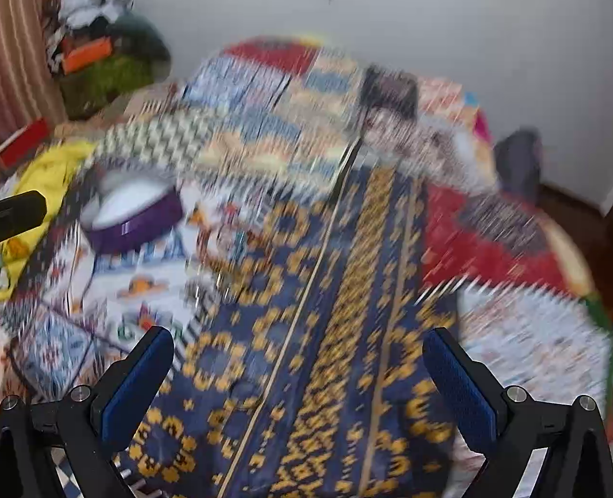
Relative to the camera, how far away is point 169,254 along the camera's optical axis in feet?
0.781

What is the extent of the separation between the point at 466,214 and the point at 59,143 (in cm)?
112.7

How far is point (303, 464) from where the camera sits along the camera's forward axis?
13.3 cm

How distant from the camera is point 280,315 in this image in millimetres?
211

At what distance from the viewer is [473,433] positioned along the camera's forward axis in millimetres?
65

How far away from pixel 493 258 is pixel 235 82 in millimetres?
641

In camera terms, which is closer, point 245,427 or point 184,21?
point 245,427

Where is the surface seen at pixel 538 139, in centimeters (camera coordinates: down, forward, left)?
(-55.4, 109.2, -119.7)

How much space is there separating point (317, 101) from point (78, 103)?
1.543 m

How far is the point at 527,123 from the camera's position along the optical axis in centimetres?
116.8

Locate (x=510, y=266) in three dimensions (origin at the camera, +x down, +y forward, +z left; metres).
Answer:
(0.015, 0.206, -0.173)

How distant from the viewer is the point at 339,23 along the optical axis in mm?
1113

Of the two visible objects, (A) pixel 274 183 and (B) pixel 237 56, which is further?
(B) pixel 237 56

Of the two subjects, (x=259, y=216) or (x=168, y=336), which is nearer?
(x=168, y=336)

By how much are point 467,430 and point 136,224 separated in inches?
10.23

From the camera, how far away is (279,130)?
1.122 ft

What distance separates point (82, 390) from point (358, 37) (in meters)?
1.552

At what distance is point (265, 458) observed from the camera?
0.132 meters

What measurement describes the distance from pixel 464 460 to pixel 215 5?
5.911 ft

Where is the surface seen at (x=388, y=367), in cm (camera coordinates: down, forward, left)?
(7.6, 17.3, -5.3)

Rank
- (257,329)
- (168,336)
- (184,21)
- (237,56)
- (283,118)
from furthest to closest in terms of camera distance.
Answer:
1. (184,21)
2. (237,56)
3. (283,118)
4. (257,329)
5. (168,336)

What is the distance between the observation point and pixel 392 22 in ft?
3.427

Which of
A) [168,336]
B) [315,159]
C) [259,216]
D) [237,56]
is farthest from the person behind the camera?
[237,56]
